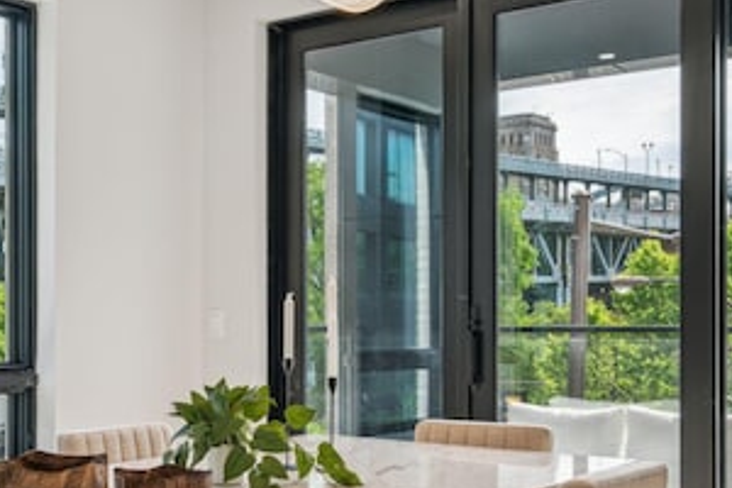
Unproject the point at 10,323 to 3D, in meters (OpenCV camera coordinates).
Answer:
(-1.36, 0.30, 4.30)

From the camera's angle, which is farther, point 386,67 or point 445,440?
point 386,67

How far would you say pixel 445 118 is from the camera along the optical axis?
4494mm

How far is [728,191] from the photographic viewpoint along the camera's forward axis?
3939 mm

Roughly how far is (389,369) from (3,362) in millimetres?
1531

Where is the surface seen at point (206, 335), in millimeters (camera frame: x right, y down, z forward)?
(-696, 398, 4968)

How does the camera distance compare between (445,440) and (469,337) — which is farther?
(469,337)

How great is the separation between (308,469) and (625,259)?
197 centimetres

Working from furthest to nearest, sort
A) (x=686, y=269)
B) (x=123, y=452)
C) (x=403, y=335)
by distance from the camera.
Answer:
(x=403, y=335), (x=686, y=269), (x=123, y=452)

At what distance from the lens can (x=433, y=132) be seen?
15.0 feet

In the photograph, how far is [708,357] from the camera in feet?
12.7

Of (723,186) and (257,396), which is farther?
(723,186)

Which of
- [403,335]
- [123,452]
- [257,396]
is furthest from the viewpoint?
[403,335]

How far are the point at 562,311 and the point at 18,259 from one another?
6.70ft

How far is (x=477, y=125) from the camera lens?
4419mm

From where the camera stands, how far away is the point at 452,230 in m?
4.43

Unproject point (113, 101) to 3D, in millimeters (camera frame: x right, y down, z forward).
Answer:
(-1020, -578, 4609)

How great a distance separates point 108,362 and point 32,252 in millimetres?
538

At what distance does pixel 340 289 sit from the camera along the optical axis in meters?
4.86

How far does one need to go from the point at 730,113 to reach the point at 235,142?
1990 millimetres

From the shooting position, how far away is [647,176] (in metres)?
4.10

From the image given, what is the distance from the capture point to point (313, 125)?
495 centimetres

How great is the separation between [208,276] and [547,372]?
61.5 inches
